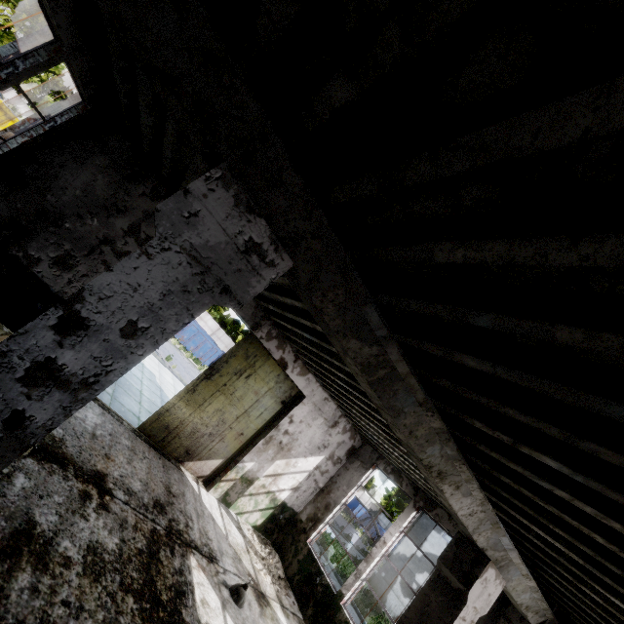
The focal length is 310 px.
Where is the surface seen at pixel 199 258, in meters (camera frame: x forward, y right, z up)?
(2.05, -0.74, 0.35)

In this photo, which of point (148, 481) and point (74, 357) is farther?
point (148, 481)

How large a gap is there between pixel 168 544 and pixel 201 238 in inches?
251

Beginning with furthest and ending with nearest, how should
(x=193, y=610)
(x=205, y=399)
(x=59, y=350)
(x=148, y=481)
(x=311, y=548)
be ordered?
1. (x=311, y=548)
2. (x=205, y=399)
3. (x=148, y=481)
4. (x=193, y=610)
5. (x=59, y=350)

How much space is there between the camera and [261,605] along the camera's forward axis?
6926 mm

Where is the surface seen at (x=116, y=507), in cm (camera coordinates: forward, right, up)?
(535, -335, -335)

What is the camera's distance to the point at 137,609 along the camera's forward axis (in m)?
4.22

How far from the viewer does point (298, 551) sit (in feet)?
31.5

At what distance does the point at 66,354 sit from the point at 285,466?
954 centimetres

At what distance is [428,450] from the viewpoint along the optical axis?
11.7 feet

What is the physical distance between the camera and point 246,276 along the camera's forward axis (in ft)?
7.25

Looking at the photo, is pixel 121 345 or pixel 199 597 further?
pixel 199 597

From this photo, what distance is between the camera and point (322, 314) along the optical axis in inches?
106

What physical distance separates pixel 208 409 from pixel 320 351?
431 cm

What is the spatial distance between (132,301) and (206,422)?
314 inches

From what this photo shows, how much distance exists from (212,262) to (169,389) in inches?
545

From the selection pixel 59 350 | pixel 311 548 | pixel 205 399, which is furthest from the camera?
pixel 311 548

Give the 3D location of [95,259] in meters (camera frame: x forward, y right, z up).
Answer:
(6.92, -4.81, 1.16)

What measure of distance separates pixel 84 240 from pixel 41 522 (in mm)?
5294

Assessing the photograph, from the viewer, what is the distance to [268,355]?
9.49 meters

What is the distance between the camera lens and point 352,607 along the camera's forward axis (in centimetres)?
1291

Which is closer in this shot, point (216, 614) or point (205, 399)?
point (216, 614)

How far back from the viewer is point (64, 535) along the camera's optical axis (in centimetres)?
412
